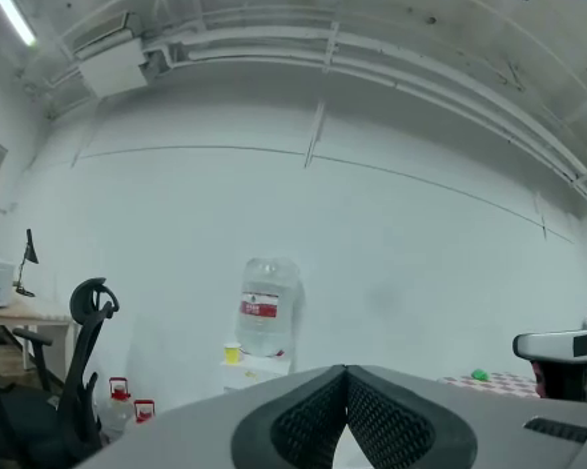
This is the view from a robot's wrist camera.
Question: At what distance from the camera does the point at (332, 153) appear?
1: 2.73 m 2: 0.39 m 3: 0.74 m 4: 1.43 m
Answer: 4

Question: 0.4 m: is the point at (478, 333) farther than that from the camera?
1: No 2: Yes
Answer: 2

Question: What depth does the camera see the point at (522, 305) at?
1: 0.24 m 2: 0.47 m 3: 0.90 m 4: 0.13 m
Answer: 3

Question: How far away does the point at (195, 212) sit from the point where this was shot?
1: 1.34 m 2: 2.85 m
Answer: 1

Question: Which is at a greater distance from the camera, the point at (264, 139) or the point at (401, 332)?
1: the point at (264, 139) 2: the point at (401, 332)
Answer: 1

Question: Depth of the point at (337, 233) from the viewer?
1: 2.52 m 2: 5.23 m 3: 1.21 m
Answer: 3

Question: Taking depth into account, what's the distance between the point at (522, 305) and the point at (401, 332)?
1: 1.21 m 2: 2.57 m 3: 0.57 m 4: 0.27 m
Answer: 1

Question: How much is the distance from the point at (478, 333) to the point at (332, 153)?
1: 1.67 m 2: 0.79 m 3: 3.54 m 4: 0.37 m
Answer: 1

